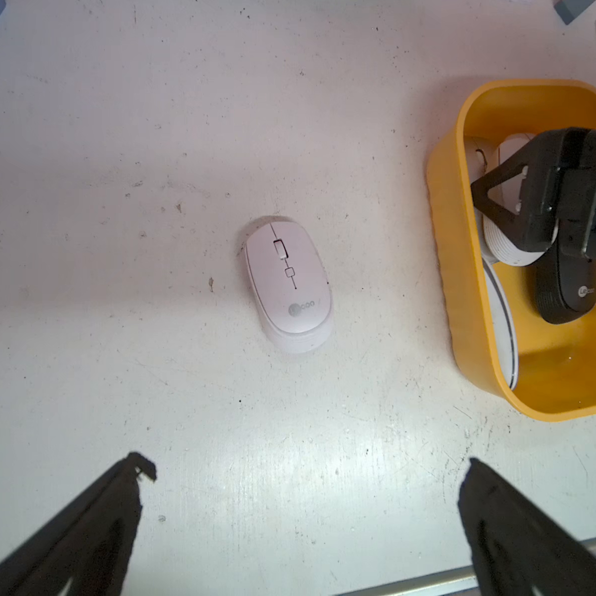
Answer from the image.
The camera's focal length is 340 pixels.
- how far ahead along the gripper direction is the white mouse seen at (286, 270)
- approximately 171 millimeters
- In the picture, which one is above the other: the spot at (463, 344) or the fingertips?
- the spot at (463, 344)
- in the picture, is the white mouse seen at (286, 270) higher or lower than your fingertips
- higher
